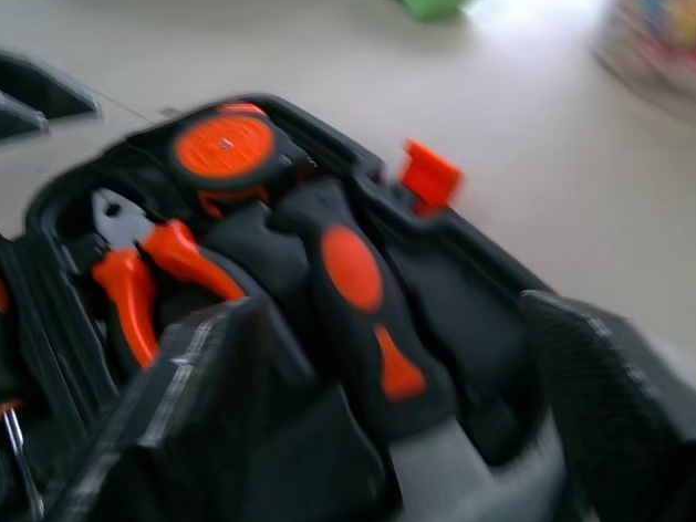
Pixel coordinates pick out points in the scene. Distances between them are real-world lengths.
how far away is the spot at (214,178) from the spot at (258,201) My estimate is 2.4 centimeters.
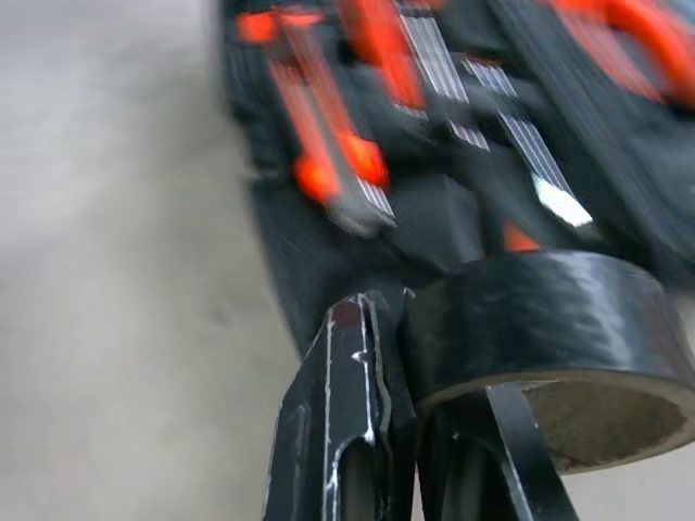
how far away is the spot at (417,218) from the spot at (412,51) My estimate is 8.7 centimeters.
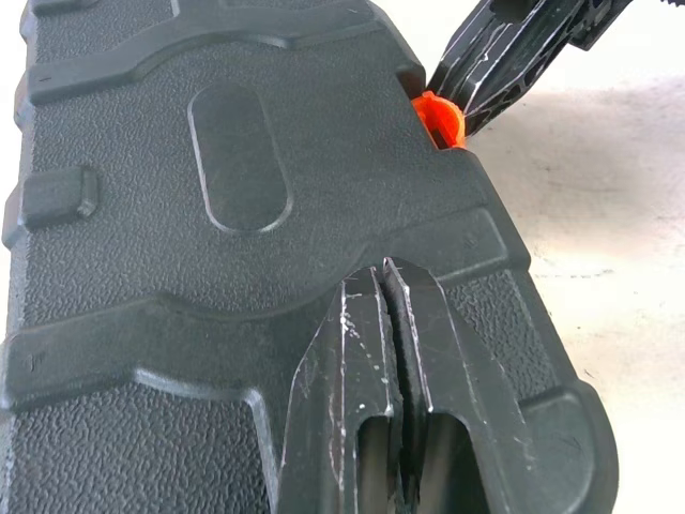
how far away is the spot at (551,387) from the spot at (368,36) My estimate is 12.9 centimeters.
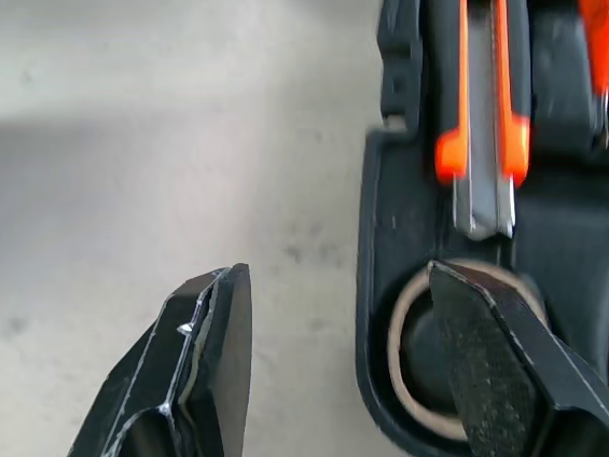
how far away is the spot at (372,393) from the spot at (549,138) My estimate is 10.2 centimeters.
